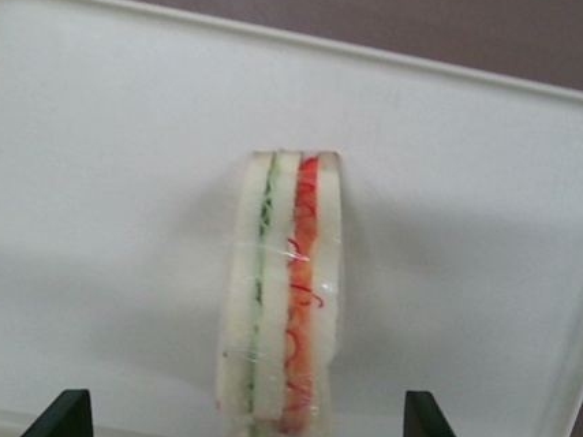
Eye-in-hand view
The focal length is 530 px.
<question>What is the depth gap between the gripper fingertips and the tray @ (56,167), along the approach direction only?</question>
<answer>140 millimeters</answer>
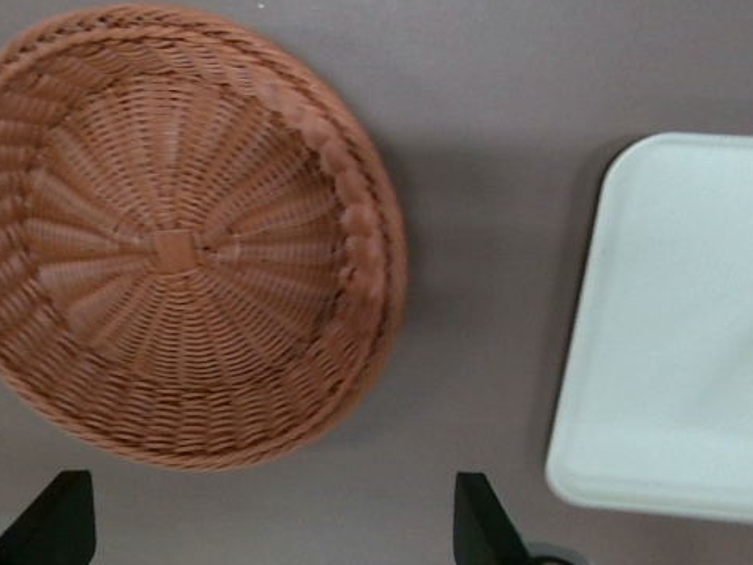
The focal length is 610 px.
<question>What is the depth gap between the gripper fingertips and the tray @ (701,355), along the approach direction only?</question>
<answer>236 millimeters</answer>
